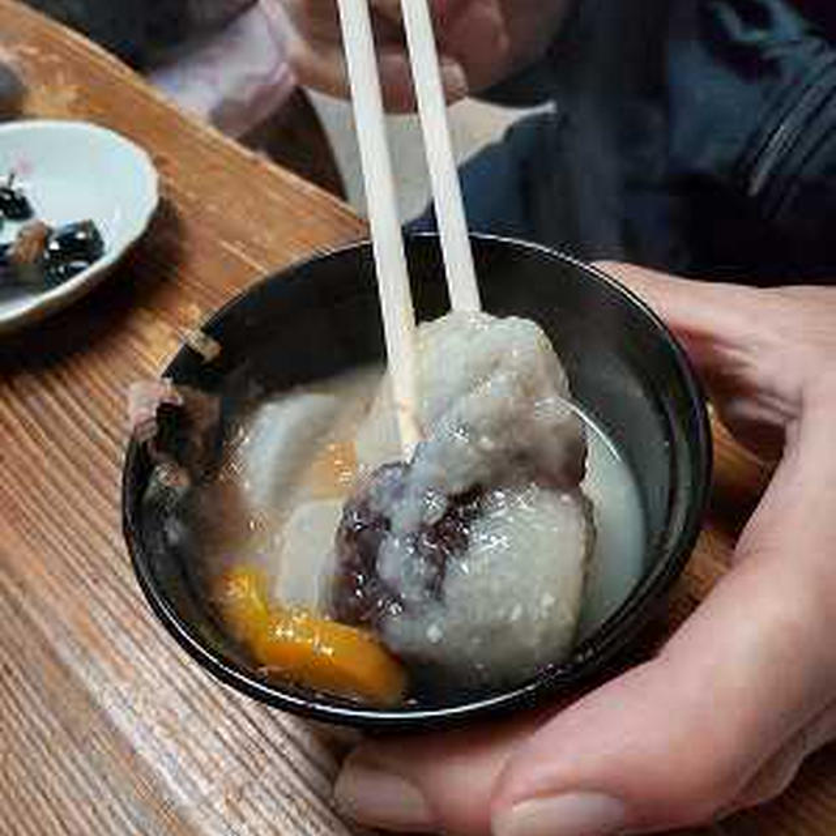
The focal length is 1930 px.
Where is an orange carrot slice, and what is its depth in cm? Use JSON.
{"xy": [308, 644], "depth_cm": 35.0}
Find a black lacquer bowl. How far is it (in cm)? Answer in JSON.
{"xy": [353, 336], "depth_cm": 42.2}
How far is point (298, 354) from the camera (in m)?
0.415
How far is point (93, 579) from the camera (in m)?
0.438
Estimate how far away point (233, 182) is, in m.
0.548
